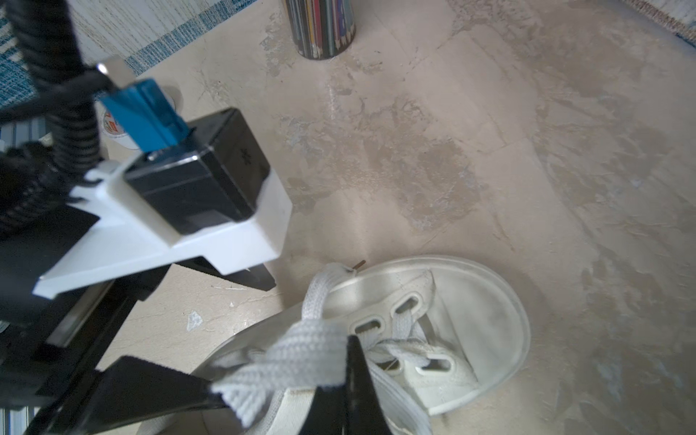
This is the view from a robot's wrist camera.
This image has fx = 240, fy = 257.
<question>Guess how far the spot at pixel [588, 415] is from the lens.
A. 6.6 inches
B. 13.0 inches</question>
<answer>A</answer>
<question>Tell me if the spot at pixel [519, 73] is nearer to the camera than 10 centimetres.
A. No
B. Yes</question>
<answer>A</answer>
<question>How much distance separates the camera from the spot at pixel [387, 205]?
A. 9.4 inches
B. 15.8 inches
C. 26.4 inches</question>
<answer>A</answer>
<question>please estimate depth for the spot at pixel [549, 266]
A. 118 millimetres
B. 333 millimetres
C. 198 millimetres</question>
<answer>C</answer>
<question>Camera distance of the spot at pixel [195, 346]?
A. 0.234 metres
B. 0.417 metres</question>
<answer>A</answer>
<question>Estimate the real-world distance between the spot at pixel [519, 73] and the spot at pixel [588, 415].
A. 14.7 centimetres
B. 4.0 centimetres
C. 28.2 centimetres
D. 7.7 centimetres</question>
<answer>C</answer>
